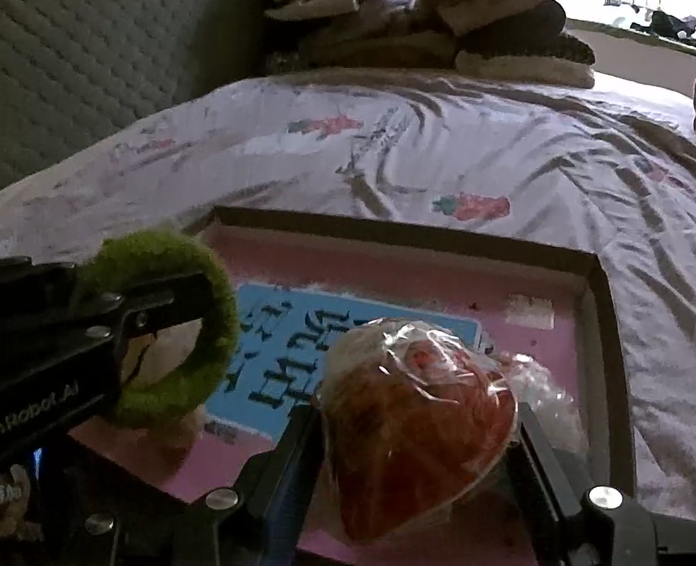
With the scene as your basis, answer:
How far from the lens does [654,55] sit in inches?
73.01

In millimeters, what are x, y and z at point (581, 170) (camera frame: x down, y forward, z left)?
(-131, 427, -258)

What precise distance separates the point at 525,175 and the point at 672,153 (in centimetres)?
27.7

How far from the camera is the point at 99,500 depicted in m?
0.161

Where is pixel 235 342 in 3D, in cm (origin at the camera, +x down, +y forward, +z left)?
(2.3, 16.9, 4.5)

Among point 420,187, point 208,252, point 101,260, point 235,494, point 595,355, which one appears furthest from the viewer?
point 420,187

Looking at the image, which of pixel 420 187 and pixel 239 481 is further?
pixel 420 187

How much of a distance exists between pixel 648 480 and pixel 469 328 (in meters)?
0.131

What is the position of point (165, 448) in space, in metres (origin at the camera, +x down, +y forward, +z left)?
(0.078, 0.186, 0.091)

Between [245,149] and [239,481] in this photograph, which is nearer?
[239,481]

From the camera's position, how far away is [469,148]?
1.609ft

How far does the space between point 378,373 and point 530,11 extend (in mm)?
1167

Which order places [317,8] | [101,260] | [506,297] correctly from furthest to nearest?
[317,8] > [506,297] > [101,260]

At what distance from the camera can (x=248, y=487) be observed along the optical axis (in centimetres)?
8.1

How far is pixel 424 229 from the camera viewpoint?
29.4 centimetres

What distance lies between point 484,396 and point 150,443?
0.170 meters

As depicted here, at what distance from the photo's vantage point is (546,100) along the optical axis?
0.659 meters

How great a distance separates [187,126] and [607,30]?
8.253ft

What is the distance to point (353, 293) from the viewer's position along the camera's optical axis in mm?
279

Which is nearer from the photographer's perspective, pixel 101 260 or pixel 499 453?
pixel 499 453

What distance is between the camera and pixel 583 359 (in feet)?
0.679

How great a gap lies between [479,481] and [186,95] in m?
1.139

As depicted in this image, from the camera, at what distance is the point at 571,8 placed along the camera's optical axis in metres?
2.228
